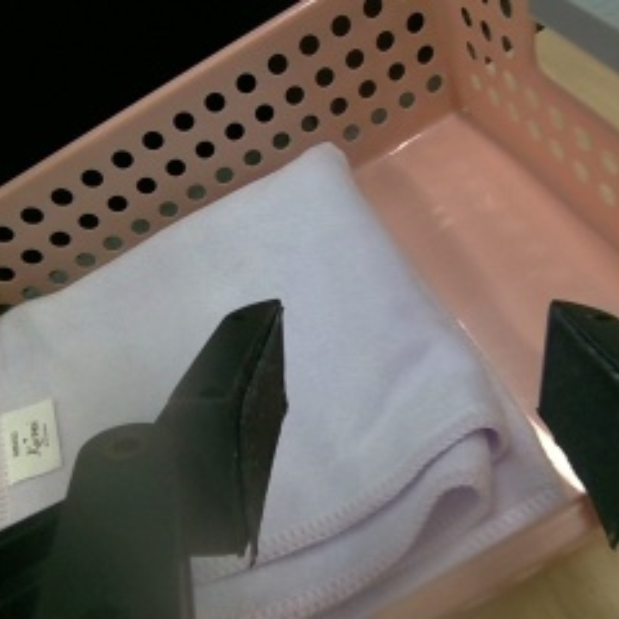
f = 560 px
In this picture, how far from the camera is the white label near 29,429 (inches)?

The distance between the lens and the white label near 29,429 is 8.0 in.

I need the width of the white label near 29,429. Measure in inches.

The span of the white label near 29,429 from edge to edge is 0.7 in.

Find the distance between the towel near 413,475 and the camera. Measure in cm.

Measured from the camera, the towel near 413,475 is 15.7 cm away.

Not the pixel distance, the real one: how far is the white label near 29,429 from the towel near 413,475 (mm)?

The distance from the white label near 29,429 to the towel near 413,475 is 143 mm.

